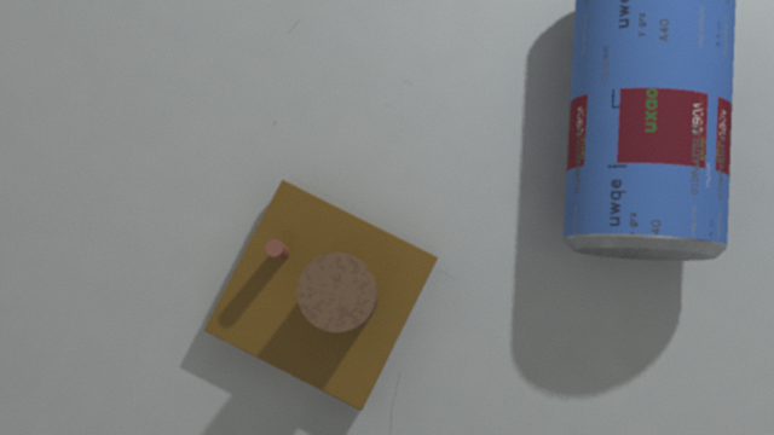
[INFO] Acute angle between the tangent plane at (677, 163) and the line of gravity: 84°
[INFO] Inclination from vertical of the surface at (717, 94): 51°
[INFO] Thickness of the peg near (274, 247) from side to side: 0.7 cm
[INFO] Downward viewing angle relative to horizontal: 84°
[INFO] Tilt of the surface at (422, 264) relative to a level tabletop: 0°
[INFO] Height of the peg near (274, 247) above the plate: 3.0 cm
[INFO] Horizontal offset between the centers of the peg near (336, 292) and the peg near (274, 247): 3.3 cm
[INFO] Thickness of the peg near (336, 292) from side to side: 2.9 cm
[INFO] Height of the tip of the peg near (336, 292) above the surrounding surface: 6.8 cm
